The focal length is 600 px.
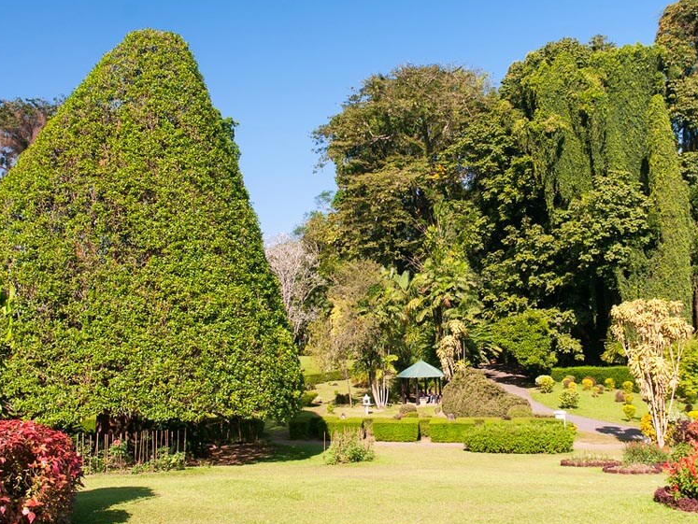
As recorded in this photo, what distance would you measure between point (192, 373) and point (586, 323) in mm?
29414

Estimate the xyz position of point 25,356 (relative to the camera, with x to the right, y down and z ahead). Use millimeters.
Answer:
(-7734, 2257, 14362)

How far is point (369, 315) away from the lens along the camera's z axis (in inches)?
1261

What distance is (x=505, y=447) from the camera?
1922 cm

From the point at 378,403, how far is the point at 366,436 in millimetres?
11069

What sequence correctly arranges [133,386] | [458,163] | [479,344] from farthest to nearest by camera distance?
1. [458,163]
2. [479,344]
3. [133,386]

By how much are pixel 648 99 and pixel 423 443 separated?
90.4 ft

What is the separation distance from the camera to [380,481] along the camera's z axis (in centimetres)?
1198

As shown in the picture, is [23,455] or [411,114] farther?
[411,114]

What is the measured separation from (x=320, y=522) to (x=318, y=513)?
586 mm

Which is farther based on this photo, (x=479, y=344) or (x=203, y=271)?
(x=479, y=344)

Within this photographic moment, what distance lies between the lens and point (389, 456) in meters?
18.3

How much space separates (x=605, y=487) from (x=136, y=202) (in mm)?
12628

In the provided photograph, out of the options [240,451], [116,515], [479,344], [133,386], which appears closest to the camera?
[116,515]

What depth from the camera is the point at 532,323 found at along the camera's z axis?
35.3 metres

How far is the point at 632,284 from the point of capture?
34567 mm

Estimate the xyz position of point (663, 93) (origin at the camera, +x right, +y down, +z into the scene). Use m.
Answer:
(19.95, -10.65, 37.80)

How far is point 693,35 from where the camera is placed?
4074cm

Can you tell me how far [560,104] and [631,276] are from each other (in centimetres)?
1193

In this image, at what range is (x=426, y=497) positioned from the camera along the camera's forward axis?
10148mm

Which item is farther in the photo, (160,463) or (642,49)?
(642,49)

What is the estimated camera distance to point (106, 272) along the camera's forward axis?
49.9 feet

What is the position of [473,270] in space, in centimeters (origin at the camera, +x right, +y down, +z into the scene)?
(877, 59, 4225)
